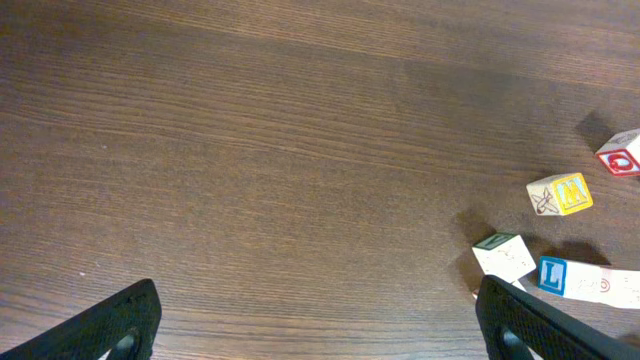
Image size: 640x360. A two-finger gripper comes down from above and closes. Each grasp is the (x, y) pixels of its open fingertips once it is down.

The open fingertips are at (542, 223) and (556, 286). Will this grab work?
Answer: No

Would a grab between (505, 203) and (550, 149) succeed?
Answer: No

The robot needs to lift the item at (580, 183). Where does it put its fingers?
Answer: [[528, 222], [569, 165]]

